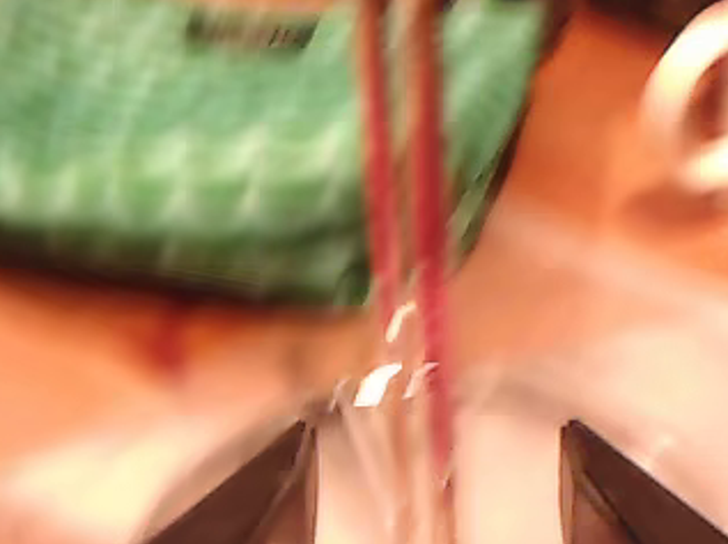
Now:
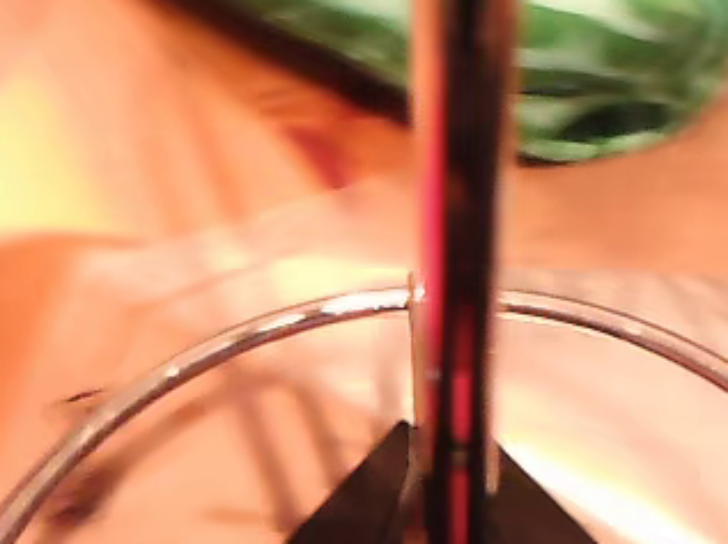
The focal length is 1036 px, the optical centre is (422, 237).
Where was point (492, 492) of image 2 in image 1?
on the gripper
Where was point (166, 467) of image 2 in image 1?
out of view
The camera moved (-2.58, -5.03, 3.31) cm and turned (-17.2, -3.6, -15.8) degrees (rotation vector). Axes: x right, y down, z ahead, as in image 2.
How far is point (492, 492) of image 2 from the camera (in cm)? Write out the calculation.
In image 1: it moves with the camera, so can't triangulate
Estimated depth ~ 10.8 cm
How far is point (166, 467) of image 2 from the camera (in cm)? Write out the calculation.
In image 1: out of view, so can't triangulate
Estimated depth ~ 19.9 cm
